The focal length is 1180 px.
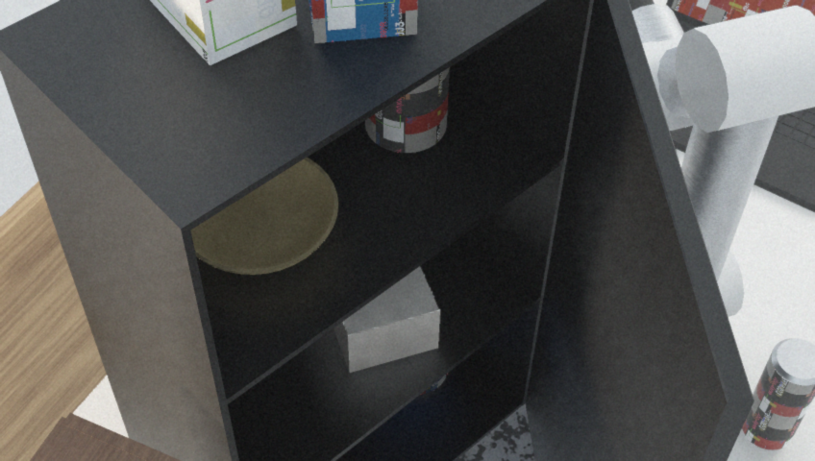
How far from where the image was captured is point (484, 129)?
958mm

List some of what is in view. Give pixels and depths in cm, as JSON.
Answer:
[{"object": "can", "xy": [781, 395], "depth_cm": 112.5}]

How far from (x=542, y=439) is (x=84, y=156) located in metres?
0.585

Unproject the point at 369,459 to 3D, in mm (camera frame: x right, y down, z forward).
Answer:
(-38, 230, 1186)

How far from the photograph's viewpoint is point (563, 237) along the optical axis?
0.971m

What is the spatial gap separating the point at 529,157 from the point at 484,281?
19.0 centimetres

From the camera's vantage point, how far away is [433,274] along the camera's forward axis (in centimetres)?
110.0

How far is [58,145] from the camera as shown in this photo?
75.3cm

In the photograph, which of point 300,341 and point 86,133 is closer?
point 86,133

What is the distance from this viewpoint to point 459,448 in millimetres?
1195

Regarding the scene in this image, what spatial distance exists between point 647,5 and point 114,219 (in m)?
0.593

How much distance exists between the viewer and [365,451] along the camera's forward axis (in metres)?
1.192

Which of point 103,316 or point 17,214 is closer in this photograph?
point 103,316

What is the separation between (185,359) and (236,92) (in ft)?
0.638

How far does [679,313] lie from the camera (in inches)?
25.81

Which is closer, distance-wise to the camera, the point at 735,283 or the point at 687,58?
the point at 687,58

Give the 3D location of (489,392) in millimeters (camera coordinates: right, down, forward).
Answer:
(86, 170, 1237)

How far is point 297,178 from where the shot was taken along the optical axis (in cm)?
90.3
